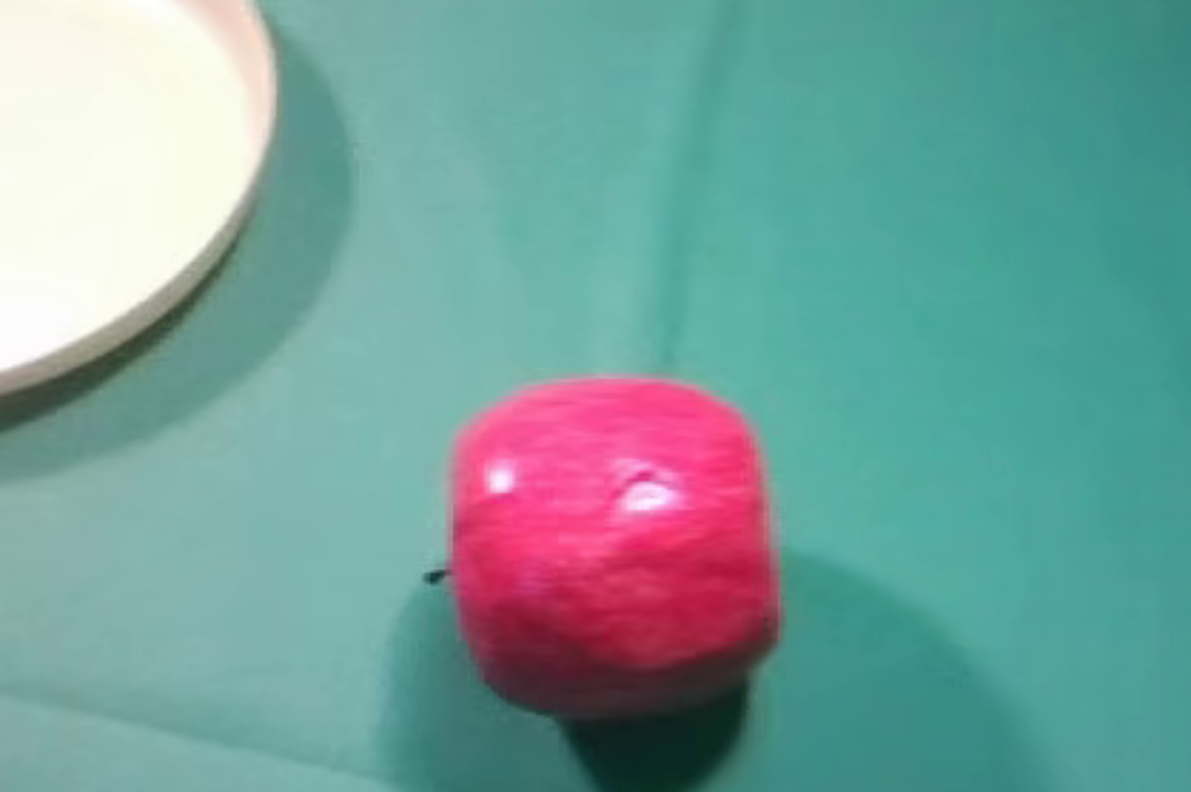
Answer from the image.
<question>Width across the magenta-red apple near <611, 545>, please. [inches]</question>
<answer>About 2.6 inches.</answer>
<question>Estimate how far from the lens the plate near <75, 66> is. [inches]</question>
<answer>About 16.7 inches.</answer>
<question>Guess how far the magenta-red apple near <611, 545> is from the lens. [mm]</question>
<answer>About 277 millimetres.</answer>
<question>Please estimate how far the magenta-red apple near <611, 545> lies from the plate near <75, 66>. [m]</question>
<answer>About 0.272 metres.</answer>
